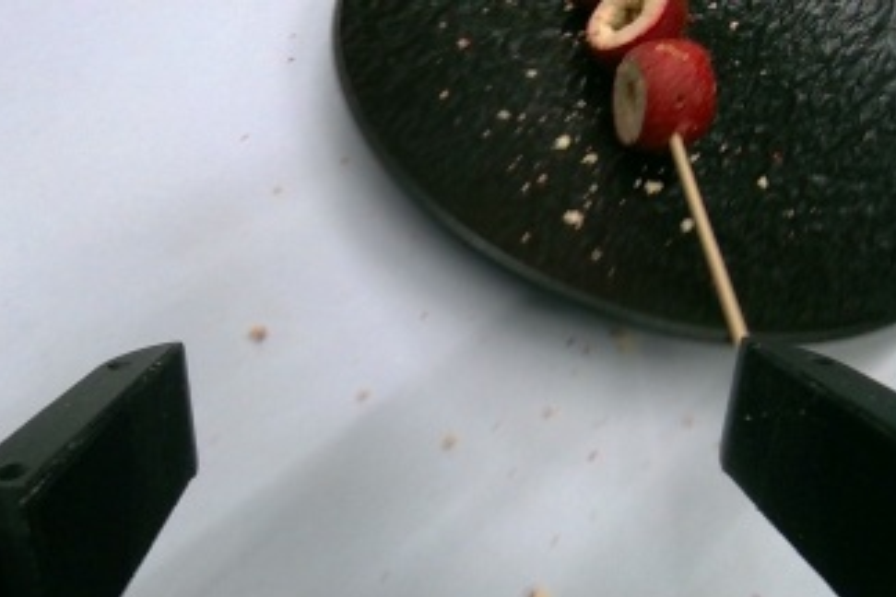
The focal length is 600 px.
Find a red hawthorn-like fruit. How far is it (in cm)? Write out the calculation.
Pixel: (665, 84)
Edges: (665, 40), (665, 147)
Apparent size = 147 - 40 = 107 px
Actual size ≈ 2.9 cm
Distance from the camera = focal length * actual size / apparent size = 600 * 2.9 / 107 = 16.3 cm
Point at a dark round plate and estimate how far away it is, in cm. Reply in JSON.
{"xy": [836, 156], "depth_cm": 18.6}
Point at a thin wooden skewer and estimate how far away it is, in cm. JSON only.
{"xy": [734, 321], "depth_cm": 13.9}
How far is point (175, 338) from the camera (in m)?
0.154
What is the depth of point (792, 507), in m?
0.082
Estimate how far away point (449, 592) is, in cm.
13.1
